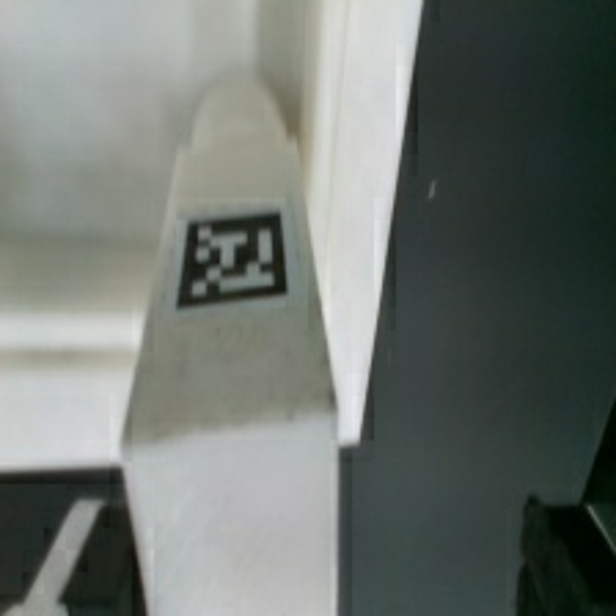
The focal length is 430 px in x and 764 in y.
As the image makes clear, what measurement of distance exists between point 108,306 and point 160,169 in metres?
0.031

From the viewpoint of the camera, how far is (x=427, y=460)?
221 millimetres

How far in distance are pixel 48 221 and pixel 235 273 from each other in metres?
0.095

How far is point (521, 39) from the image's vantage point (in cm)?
15.7

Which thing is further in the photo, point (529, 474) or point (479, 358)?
point (529, 474)

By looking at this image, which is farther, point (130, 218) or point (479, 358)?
point (479, 358)

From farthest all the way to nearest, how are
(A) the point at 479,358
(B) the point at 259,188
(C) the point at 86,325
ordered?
(A) the point at 479,358 > (C) the point at 86,325 > (B) the point at 259,188

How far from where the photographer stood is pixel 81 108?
0.137 meters

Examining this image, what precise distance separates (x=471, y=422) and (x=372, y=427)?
5.2 centimetres

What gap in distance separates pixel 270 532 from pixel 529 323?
17.1cm

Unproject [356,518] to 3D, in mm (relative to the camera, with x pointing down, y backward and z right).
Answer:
(63, -226, 23)

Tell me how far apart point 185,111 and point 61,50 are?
36 millimetres

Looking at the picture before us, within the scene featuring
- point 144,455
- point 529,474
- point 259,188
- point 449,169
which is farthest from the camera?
point 529,474

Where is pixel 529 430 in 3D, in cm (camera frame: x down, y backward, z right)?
(3.7, -22.8, 11.3)

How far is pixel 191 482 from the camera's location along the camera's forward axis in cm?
6.7

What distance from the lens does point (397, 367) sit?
19.8 cm

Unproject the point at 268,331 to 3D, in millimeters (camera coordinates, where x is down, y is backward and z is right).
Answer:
(3, -75, -8)

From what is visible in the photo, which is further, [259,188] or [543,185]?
[543,185]

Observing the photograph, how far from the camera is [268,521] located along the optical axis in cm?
7.2

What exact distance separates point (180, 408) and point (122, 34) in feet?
0.305

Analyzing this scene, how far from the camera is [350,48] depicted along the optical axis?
0.118 metres

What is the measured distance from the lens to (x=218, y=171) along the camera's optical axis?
4.33 inches

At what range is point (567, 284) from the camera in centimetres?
20.0
